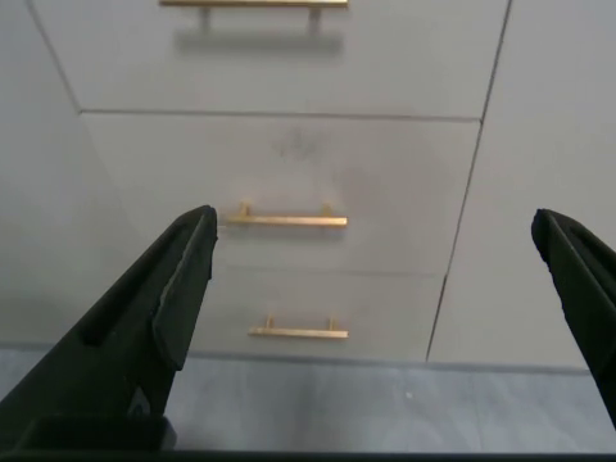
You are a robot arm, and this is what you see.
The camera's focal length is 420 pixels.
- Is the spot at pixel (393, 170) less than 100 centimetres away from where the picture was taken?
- yes
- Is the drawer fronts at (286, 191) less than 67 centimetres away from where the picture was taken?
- yes
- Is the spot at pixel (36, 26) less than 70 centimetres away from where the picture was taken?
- yes
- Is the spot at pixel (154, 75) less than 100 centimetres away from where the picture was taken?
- yes
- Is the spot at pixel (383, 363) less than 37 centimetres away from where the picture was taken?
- no
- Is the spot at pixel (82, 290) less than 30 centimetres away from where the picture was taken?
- no
